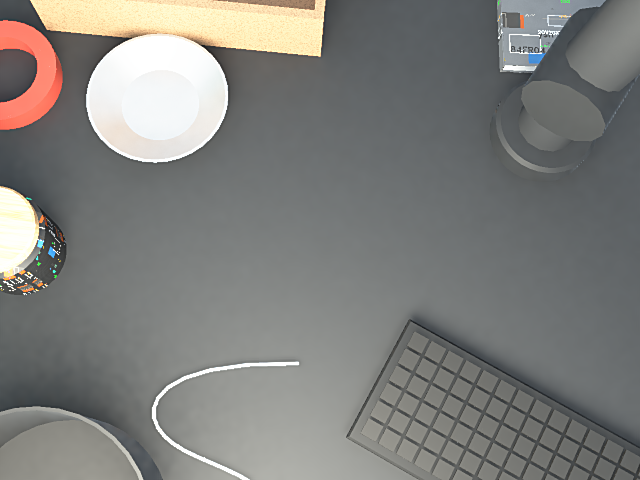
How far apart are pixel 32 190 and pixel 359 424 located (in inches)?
16.05

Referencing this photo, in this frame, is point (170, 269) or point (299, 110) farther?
point (299, 110)

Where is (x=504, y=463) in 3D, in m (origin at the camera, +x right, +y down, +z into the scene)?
(0.174, 0.211, 0.737)

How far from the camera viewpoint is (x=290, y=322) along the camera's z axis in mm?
778

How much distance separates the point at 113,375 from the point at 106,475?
0.093 m

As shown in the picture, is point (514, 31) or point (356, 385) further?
point (514, 31)

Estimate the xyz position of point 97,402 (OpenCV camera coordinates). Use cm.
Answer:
(-21.4, 15.6, 75.0)

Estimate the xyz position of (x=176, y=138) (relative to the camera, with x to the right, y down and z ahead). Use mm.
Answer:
(-151, -106, 820)

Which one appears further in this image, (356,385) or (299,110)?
(299,110)

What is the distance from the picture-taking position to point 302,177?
32.27 inches

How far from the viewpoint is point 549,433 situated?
743 millimetres

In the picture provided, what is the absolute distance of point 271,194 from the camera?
0.813 metres

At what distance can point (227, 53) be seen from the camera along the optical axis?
2.804 feet

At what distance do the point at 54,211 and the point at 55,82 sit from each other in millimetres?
137

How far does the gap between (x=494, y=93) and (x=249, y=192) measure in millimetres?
289

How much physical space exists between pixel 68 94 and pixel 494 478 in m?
0.583

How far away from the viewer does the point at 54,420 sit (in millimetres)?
732

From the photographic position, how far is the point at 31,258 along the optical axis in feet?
2.312

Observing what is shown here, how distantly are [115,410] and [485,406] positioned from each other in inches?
13.98

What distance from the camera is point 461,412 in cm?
74.8

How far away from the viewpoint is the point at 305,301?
785mm
